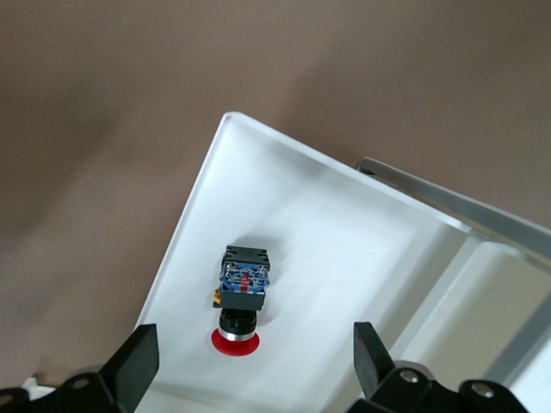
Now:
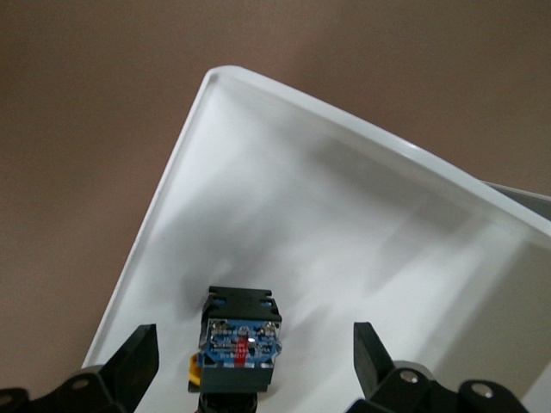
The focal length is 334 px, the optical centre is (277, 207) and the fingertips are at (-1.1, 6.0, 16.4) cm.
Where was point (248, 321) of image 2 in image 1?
[249, 264]
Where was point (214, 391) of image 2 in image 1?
[228, 307]
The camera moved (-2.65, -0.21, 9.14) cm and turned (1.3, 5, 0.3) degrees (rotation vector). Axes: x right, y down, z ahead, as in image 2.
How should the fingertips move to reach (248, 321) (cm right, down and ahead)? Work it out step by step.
In image 1: (249, 264)
Lens distortion: small
With the camera's turn undone = (249, 264) rotated by (-1.3, -5, -0.3) degrees = (219, 273)
Parallax in y = 273 - 321 = -48 px
Pixels from centre = 273 - 207 = 66 px
Depth = (focal length × move down - pixels from centre × move ahead) / parallax = (334 × (-0.21) - 66 × 9.14) / (-48) = (-70.14 - 603.24) / (-48) = -673.38 / (-48) = 14.0 cm
Right of the camera = (x - centre x) × depth / focal length = (248 - 277) × 14.0 / 334 = -1.2 cm
Down from the camera = (y - centre y) × depth / focal length = (321 - 207) × 14.0 / 334 = 4.8 cm
From the fingertips = (right, down, depth) - fingertips = (-1.2, 4.8, 14.0) - (-1.1, 6.0, 16.4) = (-0.1, -1.2, -2.4) cm
Would closing now pinch that exact spot? maybe
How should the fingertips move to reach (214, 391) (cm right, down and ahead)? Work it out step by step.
In image 1: (228, 307)
Lens distortion: small
With the camera's turn undone = (228, 307) rotated by (-1.3, -5, -0.3) degrees = (198, 317)
Parallax in y = 317 - 391 = -74 px
Pixels from centre = 317 - 207 = 110 px
Depth = (focal length × move down - pixels from centre × move ahead) / parallax = (334 × (-0.21) - 110 × 9.14) / (-74) = (-70.14 - 1005.4) / (-74) = -1075.54 / (-74) = 14.5 cm
Right of the camera = (x - centre x) × depth / focal length = (214 - 277) × 14.5 / 334 = -2.7 cm
Down from the camera = (y - centre y) × depth / focal length = (391 - 207) × 14.5 / 334 = 8.0 cm
From the fingertips = (right, down, depth) - fingertips = (-2.7, 8.0, 14.5) - (-1.1, 6.0, 16.4) = (-1.6, 2.0, -1.9) cm
Would closing now pinch that exact spot? no
